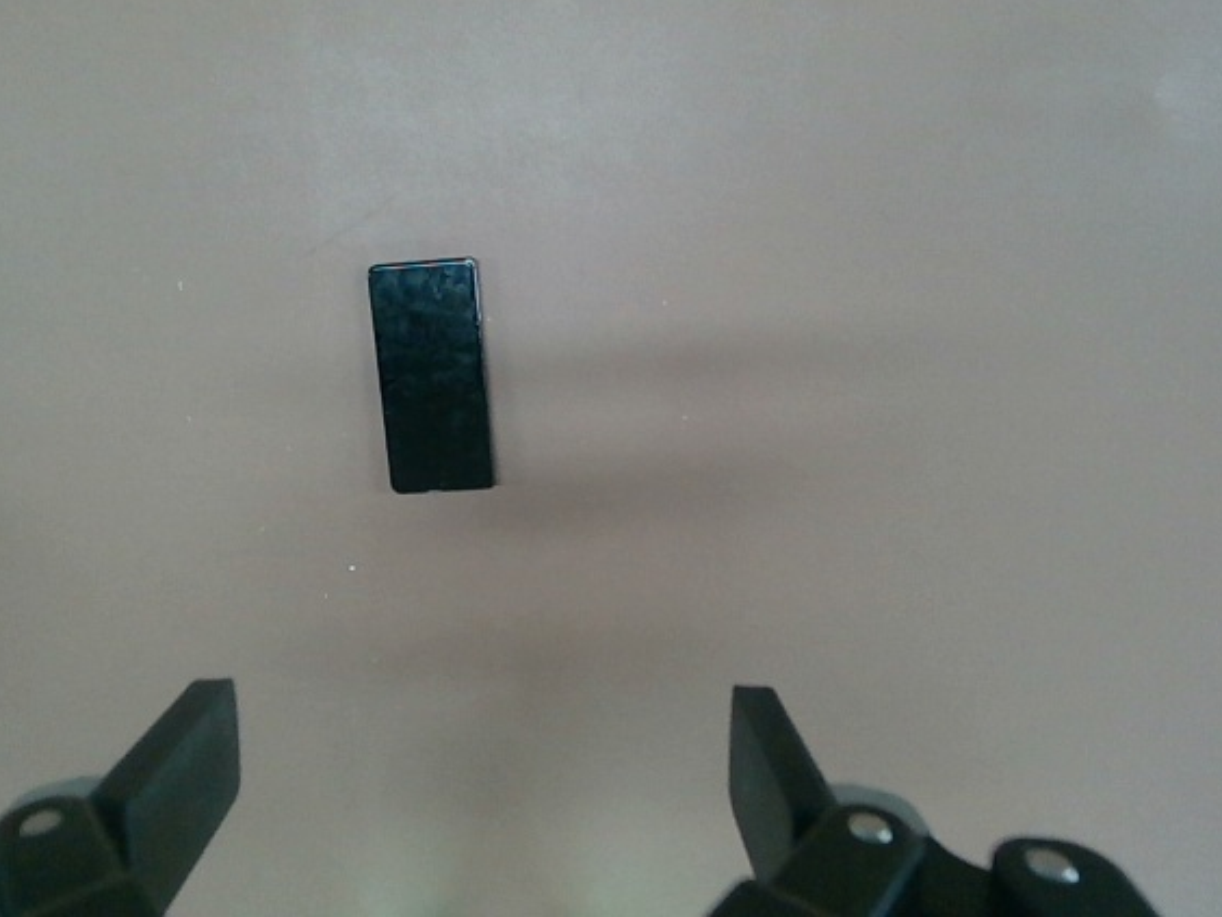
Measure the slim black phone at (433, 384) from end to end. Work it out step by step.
Real size ≈ 15.6 cm
Opposite edges: (421, 263), (444, 489)
Size in the image = √((444 - 421)² + (489 - 263)²) = 227 px
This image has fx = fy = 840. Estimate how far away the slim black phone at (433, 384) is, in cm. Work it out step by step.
Distance = focal length · real size / size in the image = 840 · 15.6 / 227 = 57.7 cm
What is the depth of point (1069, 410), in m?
0.576
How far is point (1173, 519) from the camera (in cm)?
59.2
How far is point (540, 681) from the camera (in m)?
0.621
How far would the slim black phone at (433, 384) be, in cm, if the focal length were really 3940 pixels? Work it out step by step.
Distance = focal length · real size / size in the image = 3940 · 15.6 / 227 = 270.8 cm
